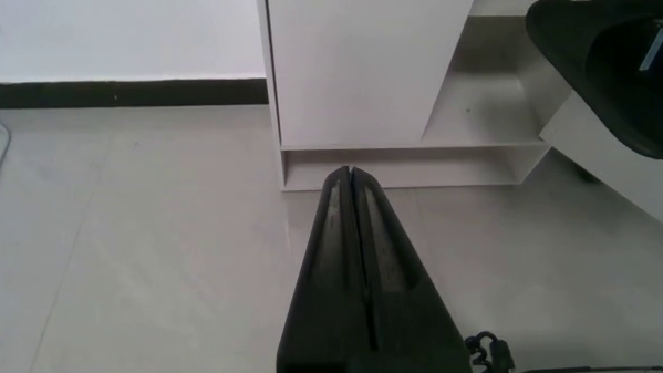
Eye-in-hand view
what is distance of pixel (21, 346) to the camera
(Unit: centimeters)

roughly 50.0 cm

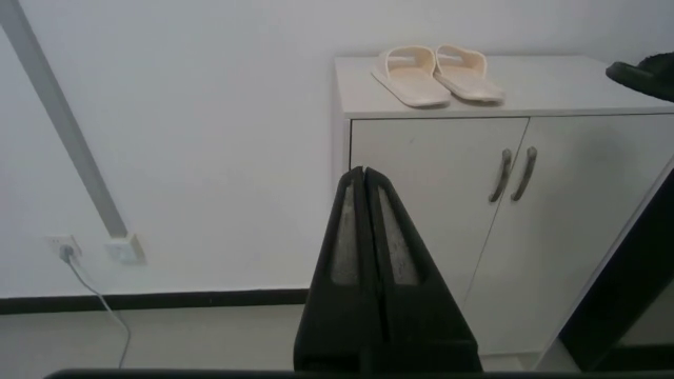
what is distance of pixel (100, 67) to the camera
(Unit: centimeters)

roughly 61.7 cm

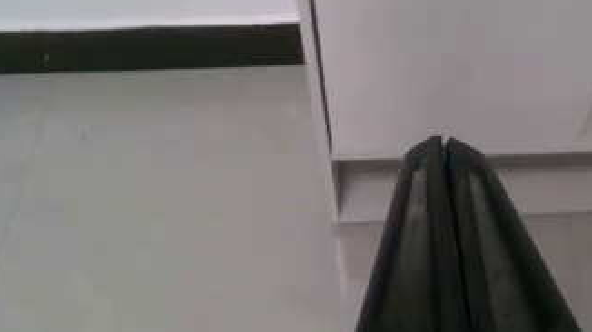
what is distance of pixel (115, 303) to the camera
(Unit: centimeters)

roughly 62.6 cm

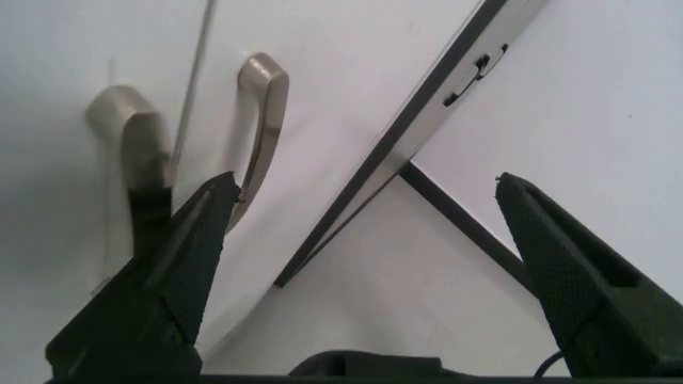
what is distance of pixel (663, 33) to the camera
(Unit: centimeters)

roughly 70.2 cm

